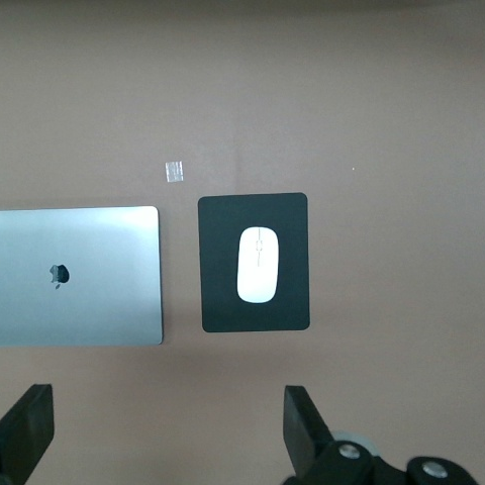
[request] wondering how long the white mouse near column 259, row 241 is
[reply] 11.3 centimetres
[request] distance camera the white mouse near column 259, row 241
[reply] 58.8 centimetres
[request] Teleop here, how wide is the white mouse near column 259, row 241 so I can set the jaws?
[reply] 5.9 centimetres
